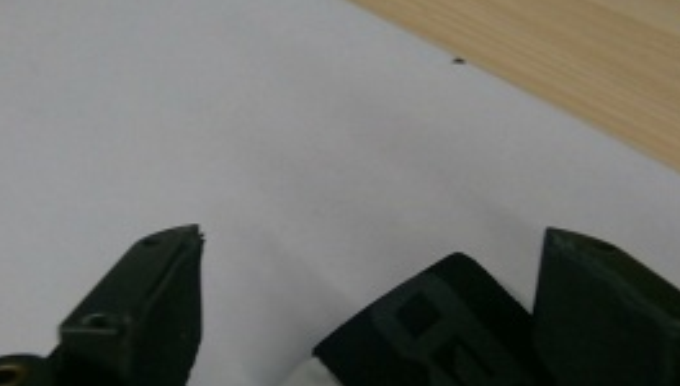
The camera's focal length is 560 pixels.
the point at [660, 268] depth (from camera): 12.8 cm
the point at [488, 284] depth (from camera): 11.3 cm
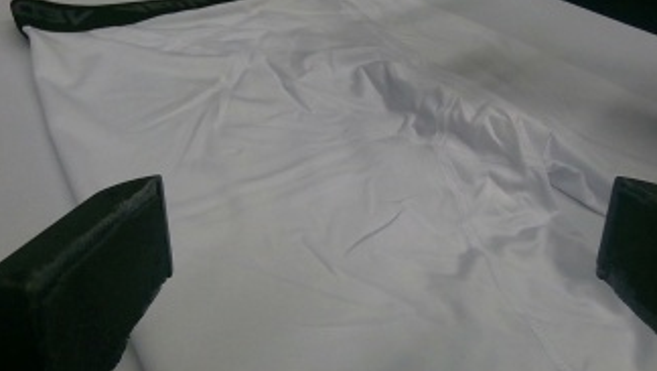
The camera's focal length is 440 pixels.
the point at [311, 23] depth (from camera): 36.7 cm
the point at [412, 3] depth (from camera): 44.2 cm
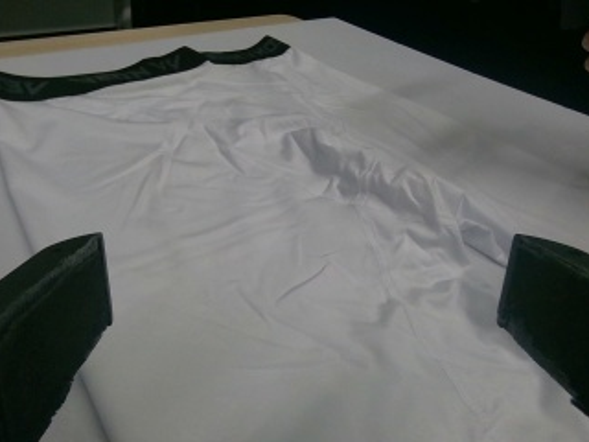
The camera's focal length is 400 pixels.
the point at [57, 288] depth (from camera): 6.3 cm
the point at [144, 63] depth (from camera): 36.5 cm
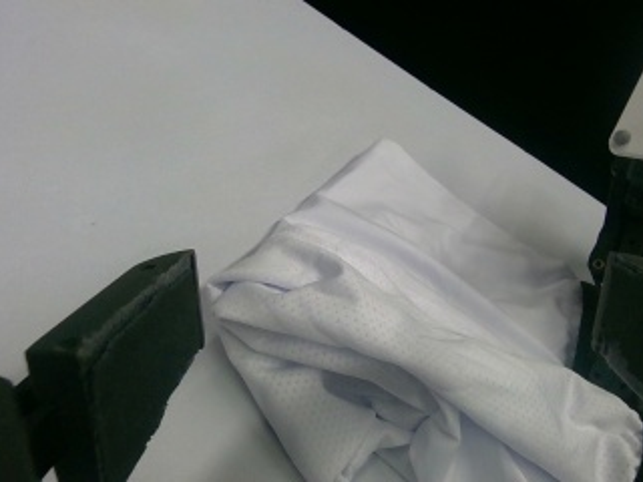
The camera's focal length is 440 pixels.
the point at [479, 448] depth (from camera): 14.4 cm
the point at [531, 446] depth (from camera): 13.1 cm
